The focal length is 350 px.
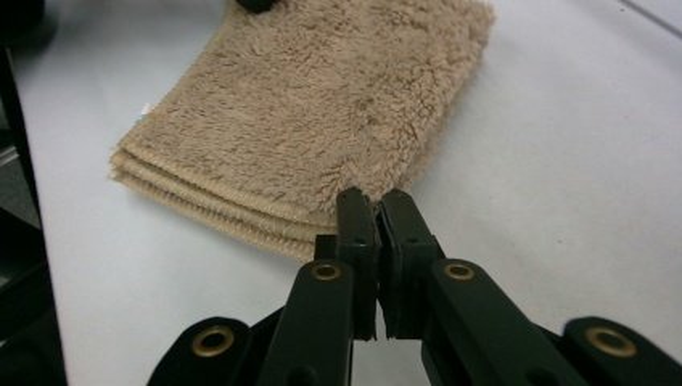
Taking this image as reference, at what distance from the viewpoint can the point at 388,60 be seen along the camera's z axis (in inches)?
5.55

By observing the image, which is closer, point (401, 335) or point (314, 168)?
point (401, 335)

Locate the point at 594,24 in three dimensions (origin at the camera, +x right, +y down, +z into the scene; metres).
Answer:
(0.115, -0.076, 0.157)

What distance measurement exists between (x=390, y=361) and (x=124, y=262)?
4.50 inches

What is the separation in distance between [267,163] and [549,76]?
0.125 meters

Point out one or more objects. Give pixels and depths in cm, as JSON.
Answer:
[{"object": "towel", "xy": [322, 105], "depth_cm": 13.7}]

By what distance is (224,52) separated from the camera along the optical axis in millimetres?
165

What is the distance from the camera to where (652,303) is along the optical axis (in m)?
0.111

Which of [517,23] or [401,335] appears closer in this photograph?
[401,335]

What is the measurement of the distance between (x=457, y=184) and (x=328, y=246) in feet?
0.231

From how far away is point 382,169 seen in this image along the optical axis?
0.110 meters

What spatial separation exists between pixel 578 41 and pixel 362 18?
3.81 inches

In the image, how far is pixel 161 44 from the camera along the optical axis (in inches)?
7.74

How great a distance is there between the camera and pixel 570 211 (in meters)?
0.126

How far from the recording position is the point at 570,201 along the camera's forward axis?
12.8 cm

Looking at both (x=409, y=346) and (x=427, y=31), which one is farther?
(x=427, y=31)

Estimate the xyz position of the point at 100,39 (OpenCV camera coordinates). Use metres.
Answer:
(-0.143, -0.091, 0.207)

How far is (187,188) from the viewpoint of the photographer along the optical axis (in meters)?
0.127
